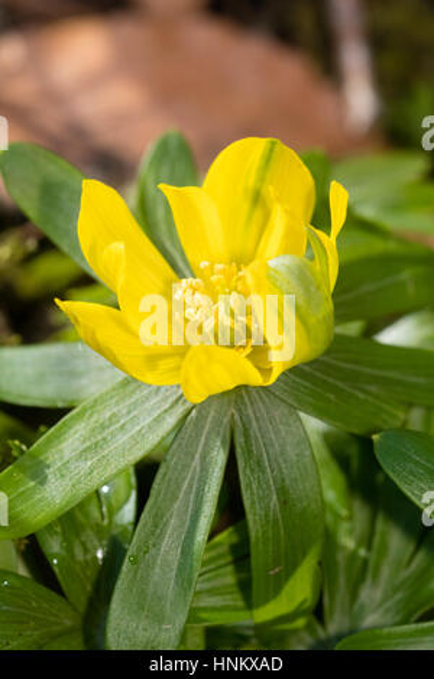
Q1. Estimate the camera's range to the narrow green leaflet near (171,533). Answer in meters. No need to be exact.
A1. 0.12 m

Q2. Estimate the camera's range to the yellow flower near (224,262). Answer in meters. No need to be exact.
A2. 0.13 m

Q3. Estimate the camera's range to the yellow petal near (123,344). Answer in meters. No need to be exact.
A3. 0.12 m

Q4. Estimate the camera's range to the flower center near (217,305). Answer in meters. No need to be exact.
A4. 0.13 m

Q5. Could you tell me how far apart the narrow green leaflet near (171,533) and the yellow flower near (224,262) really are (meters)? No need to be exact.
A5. 0.03 m

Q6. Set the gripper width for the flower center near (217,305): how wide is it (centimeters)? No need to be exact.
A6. 1 cm

